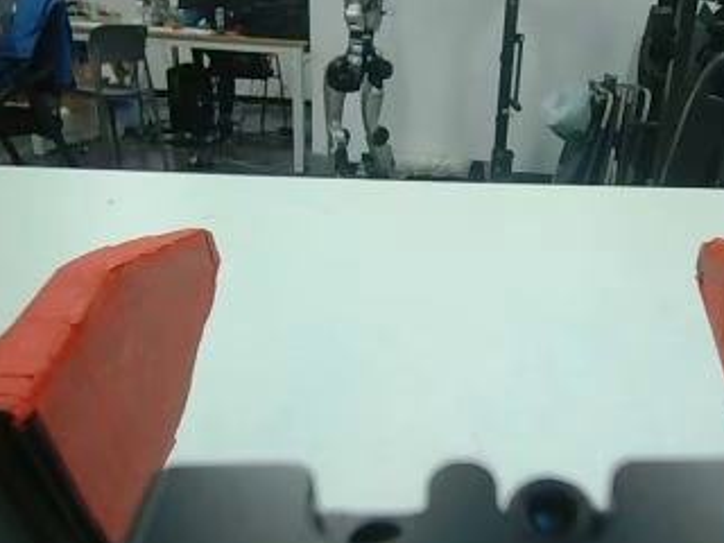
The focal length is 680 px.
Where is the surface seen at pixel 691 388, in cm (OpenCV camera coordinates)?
(15.0, 5.3, 29.2)

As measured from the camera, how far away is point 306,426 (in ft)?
0.88

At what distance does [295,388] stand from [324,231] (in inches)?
8.90

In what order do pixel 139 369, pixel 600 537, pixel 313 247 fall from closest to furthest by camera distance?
1. pixel 600 537
2. pixel 139 369
3. pixel 313 247

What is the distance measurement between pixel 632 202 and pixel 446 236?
0.21 m

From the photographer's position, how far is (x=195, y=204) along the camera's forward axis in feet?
1.90

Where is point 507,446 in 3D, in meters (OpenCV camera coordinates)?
(0.055, 0.067, 0.252)

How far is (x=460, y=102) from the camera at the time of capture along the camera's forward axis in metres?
2.82

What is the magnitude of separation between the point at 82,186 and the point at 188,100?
3.32 meters

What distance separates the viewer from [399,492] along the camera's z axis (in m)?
0.23

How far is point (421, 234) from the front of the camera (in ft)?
1.67

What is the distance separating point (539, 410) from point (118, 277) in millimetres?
212

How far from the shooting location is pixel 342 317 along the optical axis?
1.209 feet

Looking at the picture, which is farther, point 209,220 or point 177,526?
point 209,220

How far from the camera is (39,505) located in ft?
0.28

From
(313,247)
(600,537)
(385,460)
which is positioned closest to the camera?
(600,537)

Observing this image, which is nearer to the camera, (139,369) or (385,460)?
(139,369)

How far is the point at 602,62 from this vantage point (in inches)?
105.99

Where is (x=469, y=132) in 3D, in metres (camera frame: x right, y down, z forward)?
(0.450, -0.582, 2.855)

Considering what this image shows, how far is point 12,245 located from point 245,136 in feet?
12.29

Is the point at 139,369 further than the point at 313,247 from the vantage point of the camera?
No

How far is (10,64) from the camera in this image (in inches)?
91.51

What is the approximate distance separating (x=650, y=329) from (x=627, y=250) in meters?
0.14
